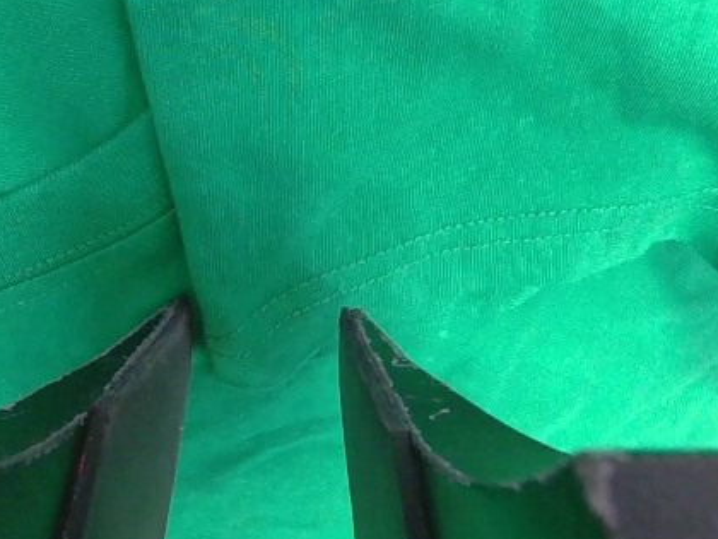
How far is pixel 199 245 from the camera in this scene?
13.8 centimetres

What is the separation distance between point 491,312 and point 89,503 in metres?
0.131

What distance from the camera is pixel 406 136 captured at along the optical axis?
0.148 meters

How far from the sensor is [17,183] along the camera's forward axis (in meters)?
0.117

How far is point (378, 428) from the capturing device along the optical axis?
0.281 ft

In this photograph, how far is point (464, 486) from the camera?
0.045 meters

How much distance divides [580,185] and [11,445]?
141 mm

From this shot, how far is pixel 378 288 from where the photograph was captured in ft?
0.537

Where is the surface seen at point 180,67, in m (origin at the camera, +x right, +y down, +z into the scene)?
(-0.033, -0.037, 0.119)

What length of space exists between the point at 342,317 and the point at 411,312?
33 millimetres

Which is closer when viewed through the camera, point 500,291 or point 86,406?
point 86,406

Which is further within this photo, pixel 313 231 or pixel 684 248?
pixel 684 248

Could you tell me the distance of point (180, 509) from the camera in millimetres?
174

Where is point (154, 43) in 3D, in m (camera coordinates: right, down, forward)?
(-0.037, -0.041, 0.115)

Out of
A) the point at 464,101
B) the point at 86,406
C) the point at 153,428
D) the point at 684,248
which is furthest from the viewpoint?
the point at 684,248

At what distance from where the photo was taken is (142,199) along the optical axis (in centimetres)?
13.0

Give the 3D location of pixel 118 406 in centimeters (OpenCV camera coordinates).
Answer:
(-3.2, 1.8, 8.8)

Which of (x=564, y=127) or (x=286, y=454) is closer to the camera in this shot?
(x=564, y=127)

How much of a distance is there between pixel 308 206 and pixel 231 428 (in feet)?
0.204

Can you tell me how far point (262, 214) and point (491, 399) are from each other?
105mm

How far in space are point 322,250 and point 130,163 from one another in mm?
48

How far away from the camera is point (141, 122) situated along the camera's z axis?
4.83 inches

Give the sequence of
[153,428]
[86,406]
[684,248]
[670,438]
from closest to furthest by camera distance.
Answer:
[86,406], [153,428], [684,248], [670,438]
